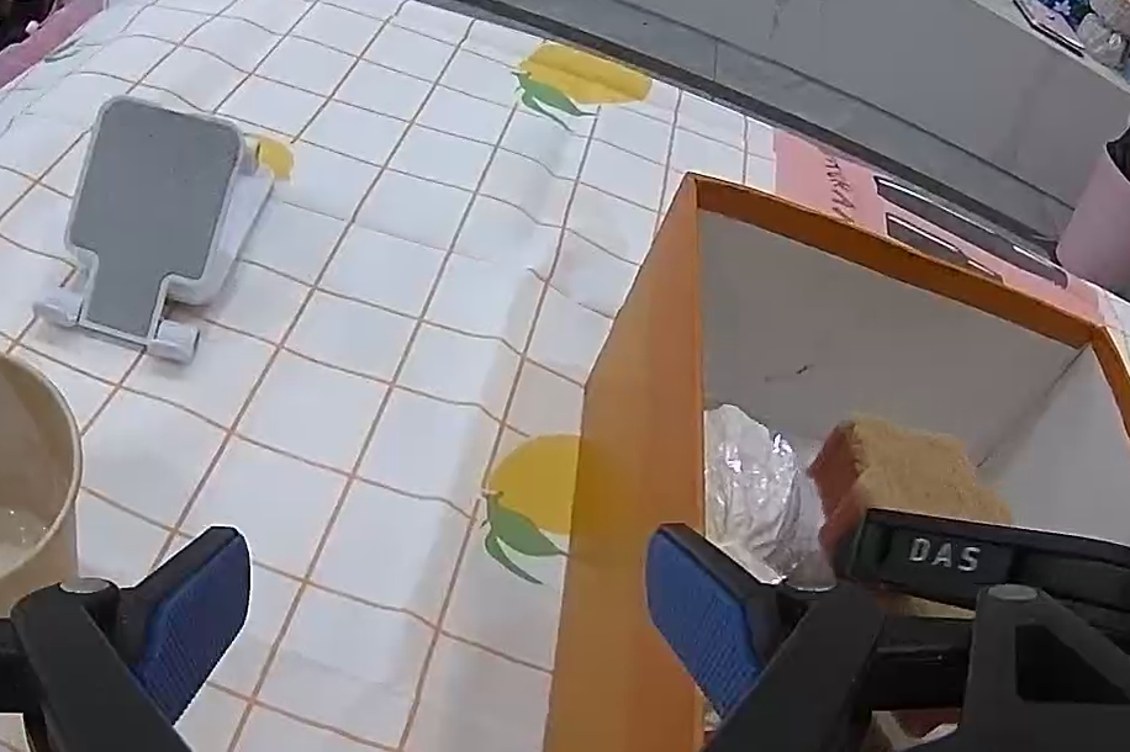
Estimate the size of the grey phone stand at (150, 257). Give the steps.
Physical size ≈ 9.3 cm
Opposite edges: (123, 341), (197, 114)
Size in pixels = √((197 - 123)² + (341 - 114)²) = 239 px
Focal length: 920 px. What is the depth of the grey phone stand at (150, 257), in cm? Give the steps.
Distance from the camera = focal length × physical size / size in pixels = 920 × 9.3 / 239 = 35.8 cm
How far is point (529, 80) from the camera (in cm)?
55.4
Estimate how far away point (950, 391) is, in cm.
36.1
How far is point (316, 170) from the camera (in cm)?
44.8
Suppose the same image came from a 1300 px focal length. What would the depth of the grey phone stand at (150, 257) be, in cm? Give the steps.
Distance from the camera = focal length × physical size / size in pixels = 1300 × 9.3 / 239 = 50.6 cm
